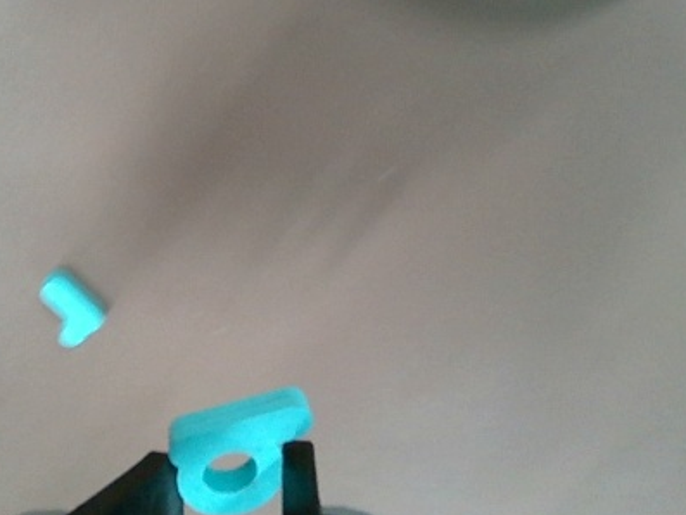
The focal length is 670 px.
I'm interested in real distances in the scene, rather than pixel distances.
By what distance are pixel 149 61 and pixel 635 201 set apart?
0.216 m

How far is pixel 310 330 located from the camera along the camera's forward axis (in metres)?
0.274

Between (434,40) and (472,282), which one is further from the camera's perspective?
(472,282)

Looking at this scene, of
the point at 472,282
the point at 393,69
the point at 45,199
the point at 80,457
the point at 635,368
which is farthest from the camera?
the point at 635,368

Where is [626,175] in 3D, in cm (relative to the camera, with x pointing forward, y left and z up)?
(29.8, -12.0, 3.5)

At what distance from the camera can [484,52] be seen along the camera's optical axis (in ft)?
0.823

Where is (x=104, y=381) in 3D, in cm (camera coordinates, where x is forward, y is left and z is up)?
(25.1, 9.2, -4.8)

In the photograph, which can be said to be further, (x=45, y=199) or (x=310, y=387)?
(x=310, y=387)

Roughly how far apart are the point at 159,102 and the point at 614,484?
0.320 m

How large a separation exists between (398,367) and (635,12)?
171 millimetres

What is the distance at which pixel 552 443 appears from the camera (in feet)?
1.160

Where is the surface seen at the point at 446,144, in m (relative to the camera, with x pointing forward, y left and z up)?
(0.261, -0.039, 0.044)

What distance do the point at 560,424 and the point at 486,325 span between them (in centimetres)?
8.3

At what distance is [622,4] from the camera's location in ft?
0.863

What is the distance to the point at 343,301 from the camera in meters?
0.274

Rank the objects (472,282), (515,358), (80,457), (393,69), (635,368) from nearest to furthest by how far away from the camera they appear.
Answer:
(393,69) → (80,457) → (472,282) → (515,358) → (635,368)

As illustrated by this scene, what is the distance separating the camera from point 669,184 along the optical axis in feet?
1.014

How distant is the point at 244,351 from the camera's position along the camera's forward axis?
0.268 meters

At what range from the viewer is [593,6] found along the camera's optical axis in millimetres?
259

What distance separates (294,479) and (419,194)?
151 mm

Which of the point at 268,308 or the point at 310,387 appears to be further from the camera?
the point at 310,387

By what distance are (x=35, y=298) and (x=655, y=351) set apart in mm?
294

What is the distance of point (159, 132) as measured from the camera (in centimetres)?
22.0
